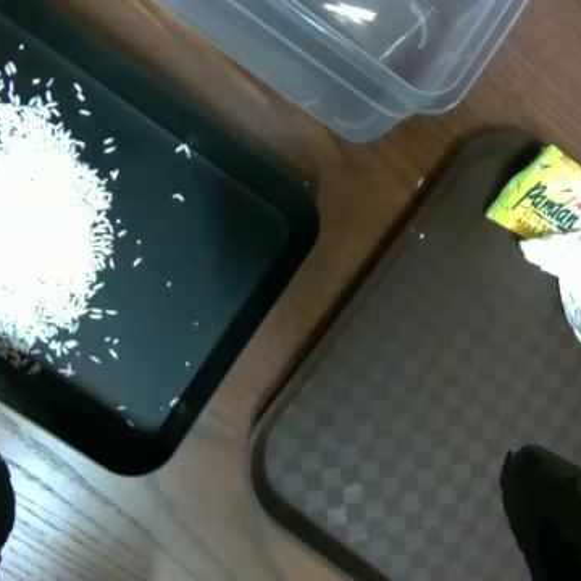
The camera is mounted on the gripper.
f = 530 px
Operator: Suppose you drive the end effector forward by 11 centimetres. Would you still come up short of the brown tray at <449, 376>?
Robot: yes
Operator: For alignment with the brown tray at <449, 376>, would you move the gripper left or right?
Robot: right
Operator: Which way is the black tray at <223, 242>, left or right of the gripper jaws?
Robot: left
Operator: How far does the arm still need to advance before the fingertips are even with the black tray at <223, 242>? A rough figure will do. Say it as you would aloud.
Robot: twenty-three centimetres
